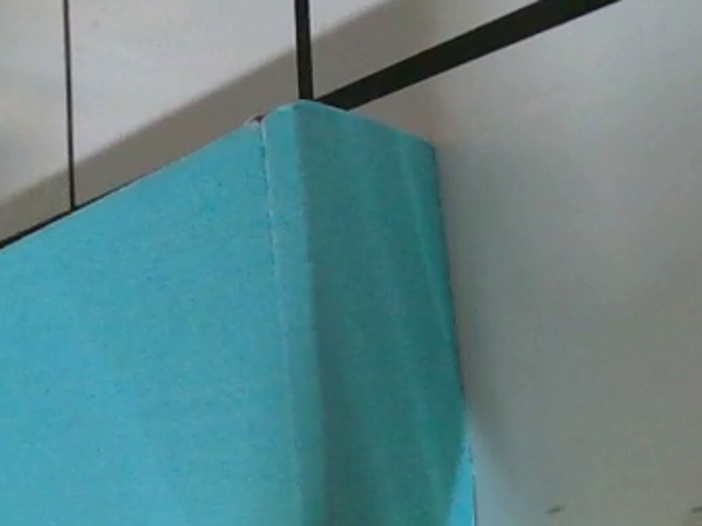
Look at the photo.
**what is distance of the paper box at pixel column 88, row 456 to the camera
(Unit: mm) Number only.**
122

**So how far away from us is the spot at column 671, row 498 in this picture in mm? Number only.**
85

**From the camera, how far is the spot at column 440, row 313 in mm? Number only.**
107

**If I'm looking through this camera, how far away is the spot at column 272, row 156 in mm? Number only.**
95

